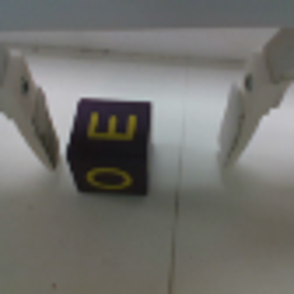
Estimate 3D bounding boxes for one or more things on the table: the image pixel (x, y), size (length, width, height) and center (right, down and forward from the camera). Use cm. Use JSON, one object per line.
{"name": "dark purple letter cube", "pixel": [110, 138], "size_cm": [3.6, 3.5, 3.5], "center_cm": [-1.6, 0.1, 18.0]}

